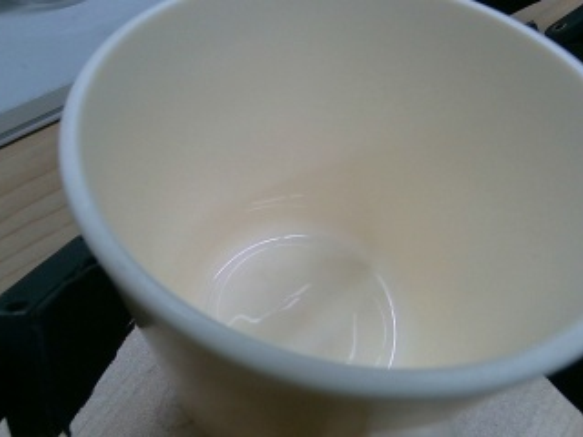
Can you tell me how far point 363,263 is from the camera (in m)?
0.129

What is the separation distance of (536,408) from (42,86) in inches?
8.80

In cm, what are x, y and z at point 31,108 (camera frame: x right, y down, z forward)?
(-11.3, -4.8, 16.5)

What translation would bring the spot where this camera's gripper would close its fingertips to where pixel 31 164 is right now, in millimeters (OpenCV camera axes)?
(-115, -31, 49)

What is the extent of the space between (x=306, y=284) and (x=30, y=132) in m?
0.144

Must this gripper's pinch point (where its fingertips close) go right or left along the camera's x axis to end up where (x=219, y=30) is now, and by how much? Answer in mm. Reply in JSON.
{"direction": "left", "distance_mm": 17}

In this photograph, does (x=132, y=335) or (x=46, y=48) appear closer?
(x=132, y=335)

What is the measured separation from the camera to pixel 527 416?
0.122 metres

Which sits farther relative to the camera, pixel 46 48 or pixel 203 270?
pixel 46 48

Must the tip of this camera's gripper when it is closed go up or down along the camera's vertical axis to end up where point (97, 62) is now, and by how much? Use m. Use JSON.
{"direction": "up", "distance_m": 0.031}

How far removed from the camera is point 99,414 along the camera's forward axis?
11.2 centimetres

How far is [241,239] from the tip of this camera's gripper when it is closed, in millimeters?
25

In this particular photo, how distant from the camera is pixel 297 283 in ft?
0.410

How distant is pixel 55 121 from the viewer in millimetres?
178

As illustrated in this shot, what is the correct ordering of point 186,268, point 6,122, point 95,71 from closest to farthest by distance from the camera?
1. point 95,71
2. point 186,268
3. point 6,122

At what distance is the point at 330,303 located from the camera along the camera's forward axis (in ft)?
0.397

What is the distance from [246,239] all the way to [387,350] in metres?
0.054

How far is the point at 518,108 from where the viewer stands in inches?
2.99

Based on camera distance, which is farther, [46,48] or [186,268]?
[46,48]

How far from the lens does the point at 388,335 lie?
0.375ft

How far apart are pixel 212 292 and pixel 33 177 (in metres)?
0.101

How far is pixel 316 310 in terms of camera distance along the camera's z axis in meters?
0.119

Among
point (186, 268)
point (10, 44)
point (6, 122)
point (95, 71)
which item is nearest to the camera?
point (95, 71)

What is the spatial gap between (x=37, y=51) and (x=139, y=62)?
166 mm

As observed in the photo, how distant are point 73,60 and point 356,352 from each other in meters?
0.179

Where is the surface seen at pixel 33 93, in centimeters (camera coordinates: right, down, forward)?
(-11.3, -5.5, 16.6)

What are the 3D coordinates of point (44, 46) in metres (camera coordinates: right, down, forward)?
(-0.120, -0.084, 0.185)
